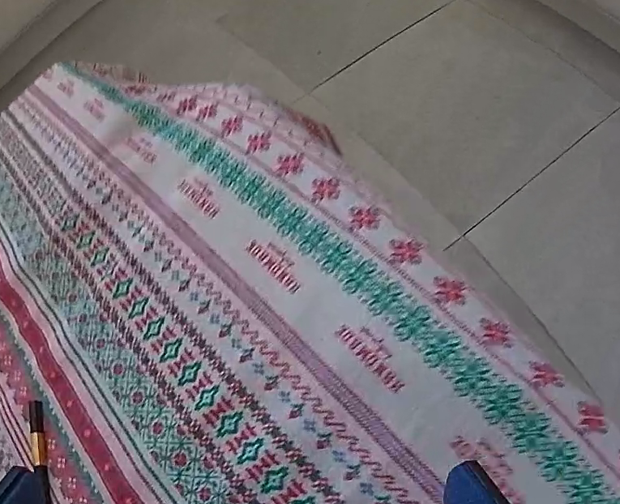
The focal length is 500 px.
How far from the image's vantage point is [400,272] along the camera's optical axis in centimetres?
22.9

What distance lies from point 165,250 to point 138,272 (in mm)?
21

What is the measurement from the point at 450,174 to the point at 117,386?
437 mm

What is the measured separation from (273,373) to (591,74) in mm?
598

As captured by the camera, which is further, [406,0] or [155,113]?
[406,0]

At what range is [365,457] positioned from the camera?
199 millimetres

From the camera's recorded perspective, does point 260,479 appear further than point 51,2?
No

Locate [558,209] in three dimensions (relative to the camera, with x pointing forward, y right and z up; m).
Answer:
(0.500, 0.273, 0.055)

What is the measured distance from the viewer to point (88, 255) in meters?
0.30

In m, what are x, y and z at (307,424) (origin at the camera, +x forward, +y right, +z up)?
(0.212, 0.000, -0.076)

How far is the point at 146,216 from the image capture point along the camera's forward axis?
300 mm

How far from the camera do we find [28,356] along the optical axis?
0.922ft

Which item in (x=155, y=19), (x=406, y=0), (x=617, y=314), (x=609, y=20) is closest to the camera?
(x=617, y=314)

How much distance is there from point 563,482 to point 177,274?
0.725 feet

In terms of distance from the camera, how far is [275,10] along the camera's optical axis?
79.0 cm

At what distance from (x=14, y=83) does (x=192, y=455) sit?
1.12 metres

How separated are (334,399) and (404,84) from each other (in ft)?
1.72

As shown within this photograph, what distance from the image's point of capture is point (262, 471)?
0.680 ft

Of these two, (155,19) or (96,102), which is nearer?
(96,102)

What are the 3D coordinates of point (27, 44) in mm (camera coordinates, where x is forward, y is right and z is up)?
(970, -634, 518)

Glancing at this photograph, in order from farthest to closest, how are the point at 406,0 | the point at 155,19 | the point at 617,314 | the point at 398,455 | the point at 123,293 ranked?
1. the point at 155,19
2. the point at 406,0
3. the point at 617,314
4. the point at 123,293
5. the point at 398,455

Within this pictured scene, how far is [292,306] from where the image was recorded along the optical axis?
24.2cm

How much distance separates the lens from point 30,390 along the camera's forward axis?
268 millimetres
